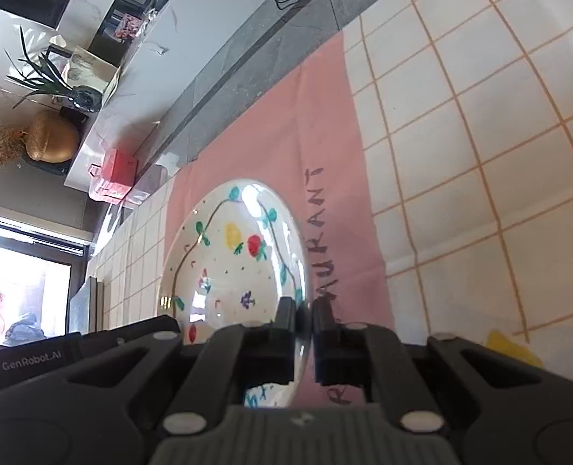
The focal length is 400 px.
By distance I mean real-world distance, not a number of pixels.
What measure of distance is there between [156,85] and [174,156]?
386 mm

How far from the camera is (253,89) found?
1.26m

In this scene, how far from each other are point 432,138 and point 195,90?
1617 millimetres

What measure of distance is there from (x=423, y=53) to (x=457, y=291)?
6.00 inches

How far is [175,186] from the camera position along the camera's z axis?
49.1 cm

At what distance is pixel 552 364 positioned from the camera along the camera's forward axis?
140 millimetres

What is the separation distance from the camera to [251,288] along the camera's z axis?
0.616 feet

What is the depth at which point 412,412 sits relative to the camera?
59 mm

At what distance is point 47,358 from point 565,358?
0.808 feet

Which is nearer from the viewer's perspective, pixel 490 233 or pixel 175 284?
pixel 490 233

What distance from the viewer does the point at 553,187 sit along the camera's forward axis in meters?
0.15

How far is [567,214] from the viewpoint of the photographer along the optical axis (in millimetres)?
148

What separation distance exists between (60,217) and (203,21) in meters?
1.76

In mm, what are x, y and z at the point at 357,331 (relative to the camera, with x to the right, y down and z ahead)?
(17, 25, 97)

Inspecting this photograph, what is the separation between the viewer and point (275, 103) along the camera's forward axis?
0.36 meters

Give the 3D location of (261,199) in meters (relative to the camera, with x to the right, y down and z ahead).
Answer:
(-0.012, -0.015, 0.185)

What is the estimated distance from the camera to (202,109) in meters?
1.54

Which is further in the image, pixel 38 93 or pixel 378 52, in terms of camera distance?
pixel 38 93

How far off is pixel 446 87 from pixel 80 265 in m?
2.87

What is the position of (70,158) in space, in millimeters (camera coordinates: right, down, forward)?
(-1338, -440, 2217)

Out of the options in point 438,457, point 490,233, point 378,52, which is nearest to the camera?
point 438,457

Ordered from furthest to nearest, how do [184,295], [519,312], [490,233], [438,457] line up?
1. [184,295]
2. [490,233]
3. [519,312]
4. [438,457]
